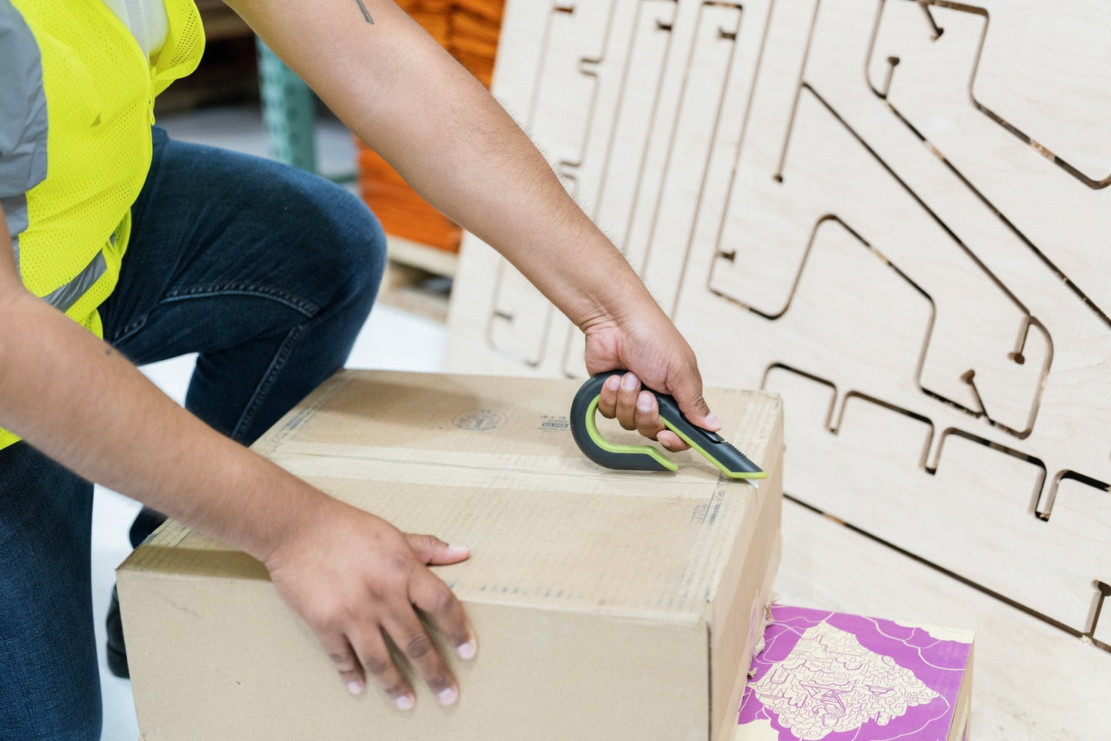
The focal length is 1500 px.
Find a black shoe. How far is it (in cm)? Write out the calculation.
Location: (116, 640)
Edges: (112, 588), (120, 678)
Span in the image = sqrt((120 - 112)^2 + (678 - 588)^2) = 90 px
Actual span ≈ 9.0 cm
Depth = focal length * actual span / span in the image = 1500 * 9.0 / 90 = 150.0 cm
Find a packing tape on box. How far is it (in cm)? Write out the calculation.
Location: (488, 468)
Edges: (271, 458), (751, 485)
Span in the image = sqrt((751 - 271)^2 + (485 - 458)^2) = 481 px
Actual span ≈ 39.7 cm
Depth = focal length * actual span / span in the image = 1500 * 39.7 / 481 = 123.8 cm
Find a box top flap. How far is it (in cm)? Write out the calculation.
Location: (512, 491)
Edges: (148, 540), (752, 518)
Span in the image = sqrt((752 - 148)^2 + (540 - 518)^2) = 604 px
Actual span ≈ 48.3 cm
Depth = focal length * actual span / span in the image = 1500 * 48.3 / 604 = 120.0 cm
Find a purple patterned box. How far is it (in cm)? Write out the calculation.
Location: (856, 681)
Edges: (749, 681), (971, 681)
Span in the image = 971 - 749 = 222 px
Actual span ≈ 18.5 cm
Depth = focal length * actual span / span in the image = 1500 * 18.5 / 222 = 125.0 cm
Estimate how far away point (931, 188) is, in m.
1.535
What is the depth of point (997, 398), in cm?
149.4
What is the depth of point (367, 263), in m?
1.499
